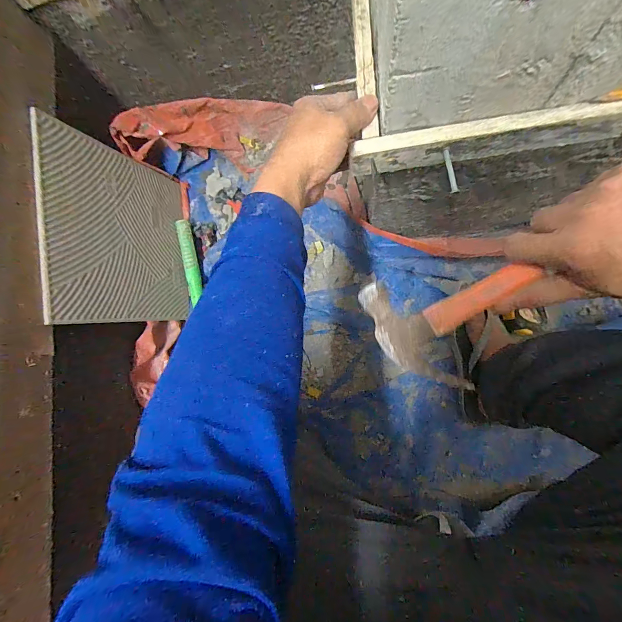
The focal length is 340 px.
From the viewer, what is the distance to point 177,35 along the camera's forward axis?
0.557m

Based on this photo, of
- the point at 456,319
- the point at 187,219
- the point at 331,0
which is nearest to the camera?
the point at 456,319

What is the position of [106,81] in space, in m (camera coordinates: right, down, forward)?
(-0.363, -0.409, 0.597)

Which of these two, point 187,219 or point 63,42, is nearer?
point 63,42

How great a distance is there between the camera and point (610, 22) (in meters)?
0.226

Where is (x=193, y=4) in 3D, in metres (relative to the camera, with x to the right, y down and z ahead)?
(-0.176, -0.459, 0.502)

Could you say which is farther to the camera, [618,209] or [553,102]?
[553,102]

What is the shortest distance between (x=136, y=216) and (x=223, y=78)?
316mm

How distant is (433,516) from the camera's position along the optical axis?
1.945 ft

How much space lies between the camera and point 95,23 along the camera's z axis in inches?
20.26

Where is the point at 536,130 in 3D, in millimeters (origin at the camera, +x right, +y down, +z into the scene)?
(212, -170, 315)

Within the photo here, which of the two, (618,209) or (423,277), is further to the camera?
(423,277)

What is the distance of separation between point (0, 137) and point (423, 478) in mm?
839

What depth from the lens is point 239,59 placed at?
609mm

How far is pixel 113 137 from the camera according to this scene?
60.8cm

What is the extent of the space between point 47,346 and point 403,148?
20.60 inches

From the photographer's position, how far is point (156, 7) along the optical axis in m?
0.506

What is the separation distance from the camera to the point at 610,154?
0.392m

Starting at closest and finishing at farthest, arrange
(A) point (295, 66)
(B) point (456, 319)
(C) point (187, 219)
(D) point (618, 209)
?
(D) point (618, 209), (B) point (456, 319), (A) point (295, 66), (C) point (187, 219)

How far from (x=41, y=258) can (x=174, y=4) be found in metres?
0.425

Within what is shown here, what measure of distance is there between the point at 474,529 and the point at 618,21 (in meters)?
0.653

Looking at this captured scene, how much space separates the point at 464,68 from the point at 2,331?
1.823 ft

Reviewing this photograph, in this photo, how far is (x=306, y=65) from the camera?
0.626m
